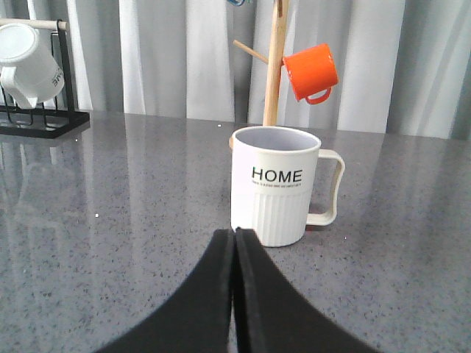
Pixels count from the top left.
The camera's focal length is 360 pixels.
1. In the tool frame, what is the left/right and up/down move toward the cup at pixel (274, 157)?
To center the cup at pixel (274, 157) on the tool axis, the gripper moves 1.2 in right and 1.1 in down.
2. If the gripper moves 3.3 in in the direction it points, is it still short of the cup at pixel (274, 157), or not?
Yes
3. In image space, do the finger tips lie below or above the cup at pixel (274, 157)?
The finger tips appear below the cup at pixel (274, 157) in the picture.
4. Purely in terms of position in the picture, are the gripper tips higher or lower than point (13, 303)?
The gripper tips are higher in the picture.
